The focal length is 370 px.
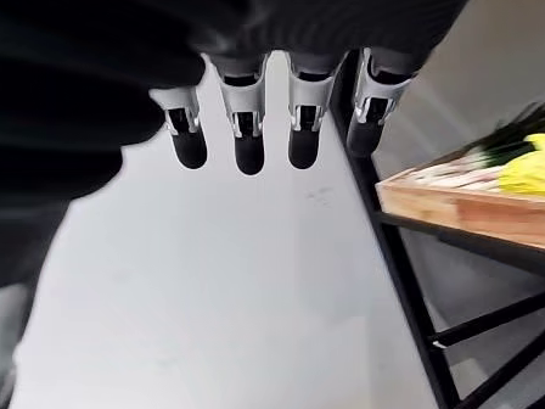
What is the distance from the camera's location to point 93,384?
1.828ft

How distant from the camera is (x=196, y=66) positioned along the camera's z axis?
7.7cm

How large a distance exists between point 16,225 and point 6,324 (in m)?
0.069

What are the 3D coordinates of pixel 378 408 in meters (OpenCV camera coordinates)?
(0.200, 0.386, 0.707)

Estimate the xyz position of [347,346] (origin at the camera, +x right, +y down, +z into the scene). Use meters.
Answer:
(0.140, 0.266, 0.699)

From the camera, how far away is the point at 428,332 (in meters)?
0.722

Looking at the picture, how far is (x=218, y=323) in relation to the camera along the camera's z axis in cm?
62.9

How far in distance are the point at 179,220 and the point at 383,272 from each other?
1.338 ft

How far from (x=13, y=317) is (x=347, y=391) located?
687 mm

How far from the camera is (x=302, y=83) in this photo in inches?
6.17

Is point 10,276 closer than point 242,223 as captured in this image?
Yes

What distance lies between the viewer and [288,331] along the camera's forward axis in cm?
66.6

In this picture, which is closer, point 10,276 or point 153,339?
point 10,276

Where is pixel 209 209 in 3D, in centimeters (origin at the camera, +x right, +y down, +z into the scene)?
(-11.0, 1.0, 64.4)

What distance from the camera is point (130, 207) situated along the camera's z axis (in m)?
0.601

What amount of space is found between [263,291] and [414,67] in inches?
22.59

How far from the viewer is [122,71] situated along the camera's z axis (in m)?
0.062

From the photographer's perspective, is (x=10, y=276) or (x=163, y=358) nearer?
(x=10, y=276)

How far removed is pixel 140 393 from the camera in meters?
0.578

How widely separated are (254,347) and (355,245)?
0.889 feet

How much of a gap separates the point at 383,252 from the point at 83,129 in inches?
28.44
